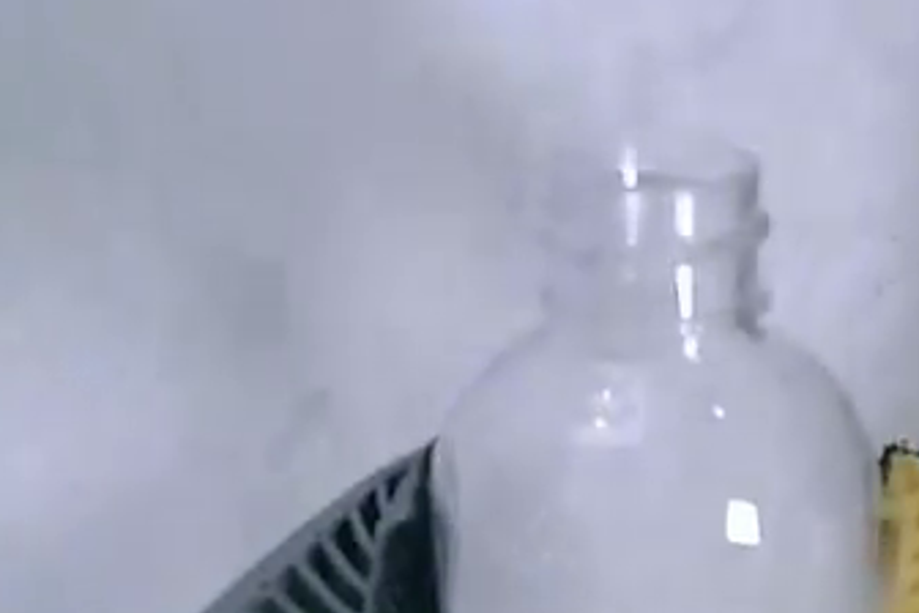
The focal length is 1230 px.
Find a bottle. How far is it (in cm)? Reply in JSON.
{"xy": [657, 477], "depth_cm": 11.7}
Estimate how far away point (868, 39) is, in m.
0.164
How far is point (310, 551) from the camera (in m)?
0.113
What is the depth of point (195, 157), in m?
0.163
